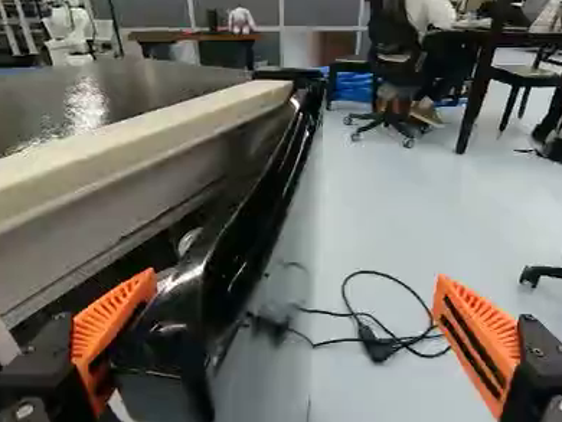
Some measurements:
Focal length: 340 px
Looking through the camera, the spot at 512,174 is about 2.02 m away.
Looking through the camera, the spot at 372,395 is about 0.90 m away.
Looking through the camera, the spot at 503,202 is about 1.74 m away.
